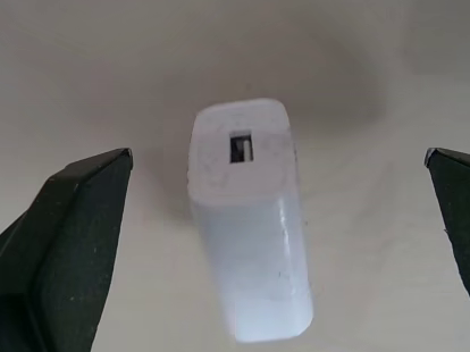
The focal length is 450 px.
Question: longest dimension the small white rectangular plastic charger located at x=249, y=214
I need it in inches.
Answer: 2.4 inches

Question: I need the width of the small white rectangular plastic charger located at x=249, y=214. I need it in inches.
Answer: 0.8 inches

